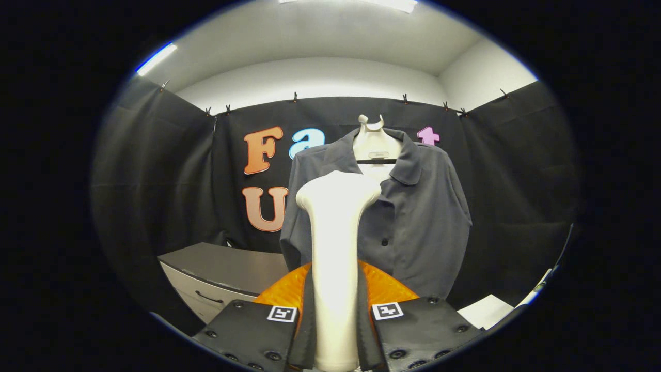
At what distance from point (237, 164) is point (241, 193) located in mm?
242

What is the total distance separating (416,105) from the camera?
1.028 m

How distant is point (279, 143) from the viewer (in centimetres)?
103.0

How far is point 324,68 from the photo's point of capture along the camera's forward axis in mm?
1238

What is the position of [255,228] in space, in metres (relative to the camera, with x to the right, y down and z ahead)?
(-0.536, 0.272, 1.031)

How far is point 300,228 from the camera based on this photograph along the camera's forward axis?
32.6 cm

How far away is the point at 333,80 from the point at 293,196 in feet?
4.786

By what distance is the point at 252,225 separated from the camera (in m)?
1.011

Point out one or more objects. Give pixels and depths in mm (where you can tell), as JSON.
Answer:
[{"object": "strip light", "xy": [156, 58]}, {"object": "grey cabinet", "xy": [227, 263], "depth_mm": 462}, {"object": "small square black-and-white marker", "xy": [387, 310], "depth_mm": 61}, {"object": "dark grey shirt", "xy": [418, 217], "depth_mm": 337}, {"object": "pale hanger", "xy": [376, 142]}, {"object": "steamer", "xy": [335, 248]}]

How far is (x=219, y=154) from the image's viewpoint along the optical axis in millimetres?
1032

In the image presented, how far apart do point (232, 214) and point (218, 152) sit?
554 millimetres

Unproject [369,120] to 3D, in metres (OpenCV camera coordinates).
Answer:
(0.233, -0.557, 1.027)

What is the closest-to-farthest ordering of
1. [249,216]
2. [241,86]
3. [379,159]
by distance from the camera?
[379,159], [249,216], [241,86]

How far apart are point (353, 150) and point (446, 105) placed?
1.336 metres

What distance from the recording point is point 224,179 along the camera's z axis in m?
1.039

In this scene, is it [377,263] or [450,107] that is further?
[450,107]

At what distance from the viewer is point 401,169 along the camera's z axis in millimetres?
344

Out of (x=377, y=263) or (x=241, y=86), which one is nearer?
(x=377, y=263)
